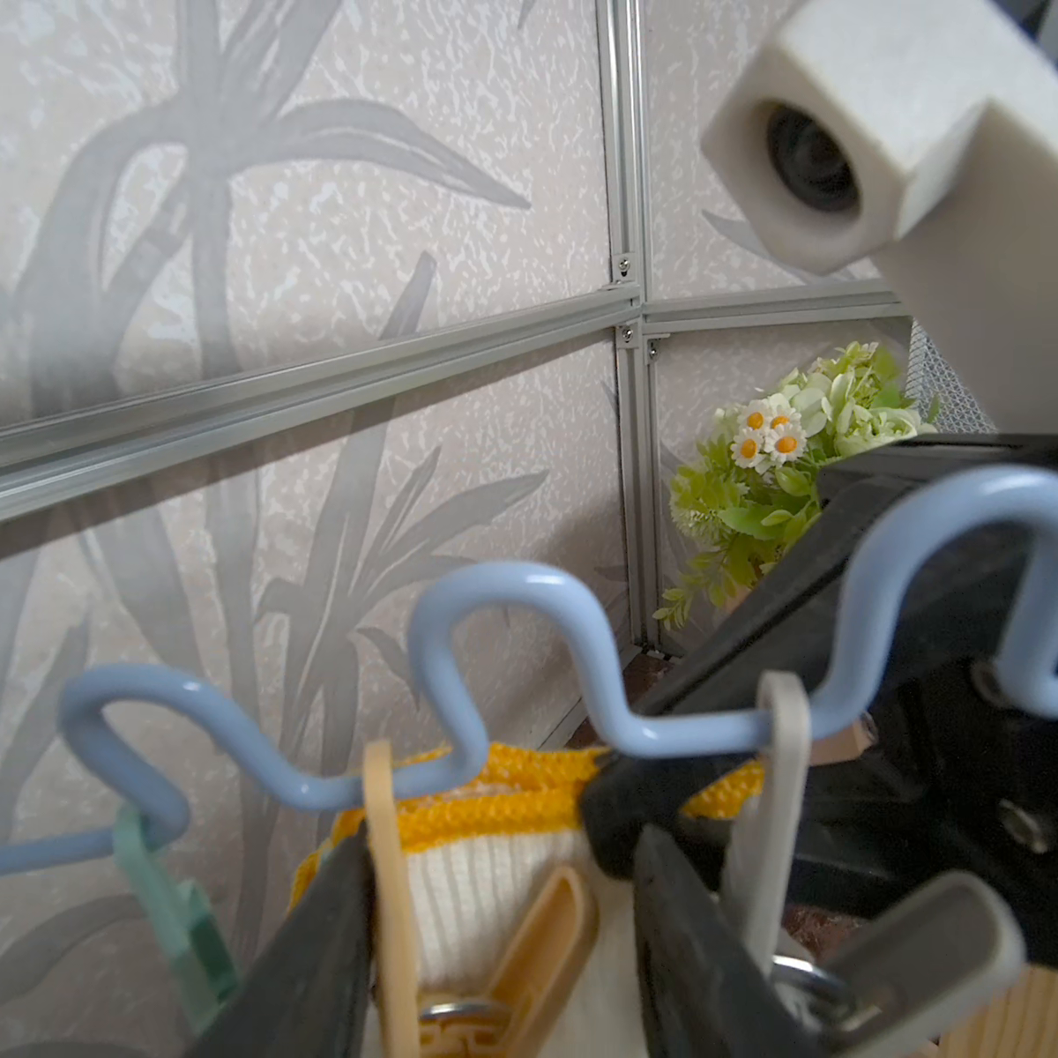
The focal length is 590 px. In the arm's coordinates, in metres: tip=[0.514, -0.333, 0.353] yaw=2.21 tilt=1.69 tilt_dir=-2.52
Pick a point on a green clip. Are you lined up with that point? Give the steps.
Green clip: pixel (174, 901)
Spot straight below the gripper: (506, 877)
Gap right in the image ≈ -0.044 m
Gap up in the image ≈ -0.011 m
Image right, in the arm's axes = (cos(yaw), sin(yaw)) = (cos(2.21), sin(2.21)) = (-0.597, 0.803)
Image up, in the arm's axes = (-sin(yaw), cos(yaw)) = (-0.803, -0.597)
Move = gap right · image right + gap up · image up = -0.044 · (-0.597, 0.803) + (-0.011) · (-0.803, -0.597) = (0.035, -0.029) m
Goal = tip + move = (0.514, -0.333) + (0.035, -0.029) = (0.549, -0.362) m
Distance to move = √(0.035² + (-0.029)²) = 0.045 m
Lined up (within 0.02 m)? 0.045 ≥ 0.02, so no
